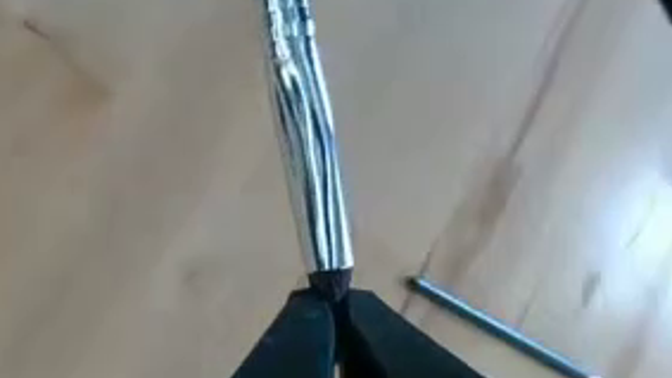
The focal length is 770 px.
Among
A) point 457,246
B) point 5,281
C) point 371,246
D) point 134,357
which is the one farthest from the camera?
point 457,246

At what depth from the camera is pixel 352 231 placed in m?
0.281

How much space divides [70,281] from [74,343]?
0.062 feet

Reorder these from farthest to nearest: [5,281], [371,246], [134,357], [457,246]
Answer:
[457,246] → [371,246] → [134,357] → [5,281]

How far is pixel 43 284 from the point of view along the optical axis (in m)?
0.223

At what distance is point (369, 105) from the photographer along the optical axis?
284mm

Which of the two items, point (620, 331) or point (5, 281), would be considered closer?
point (5, 281)

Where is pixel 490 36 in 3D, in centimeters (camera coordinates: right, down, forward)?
(6.1, -6.1, 31.5)

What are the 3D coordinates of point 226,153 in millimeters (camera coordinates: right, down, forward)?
(-36, -12, 255)

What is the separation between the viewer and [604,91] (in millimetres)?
351

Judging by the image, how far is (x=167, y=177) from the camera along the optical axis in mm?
243

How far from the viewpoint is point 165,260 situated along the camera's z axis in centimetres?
24.3

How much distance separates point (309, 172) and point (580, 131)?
26.0 cm

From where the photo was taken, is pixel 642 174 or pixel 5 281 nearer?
pixel 5 281

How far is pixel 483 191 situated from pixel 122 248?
14.8 centimetres

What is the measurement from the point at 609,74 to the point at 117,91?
0.730 feet

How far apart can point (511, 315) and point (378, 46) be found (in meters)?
0.123

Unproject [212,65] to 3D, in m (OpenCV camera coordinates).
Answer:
(-0.041, -0.040, 0.251)

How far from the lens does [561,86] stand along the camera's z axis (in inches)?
13.26

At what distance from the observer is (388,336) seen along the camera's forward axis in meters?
0.088

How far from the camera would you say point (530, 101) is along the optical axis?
12.89 inches

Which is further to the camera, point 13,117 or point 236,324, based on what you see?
point 236,324

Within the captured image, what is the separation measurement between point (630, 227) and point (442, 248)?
0.109 meters
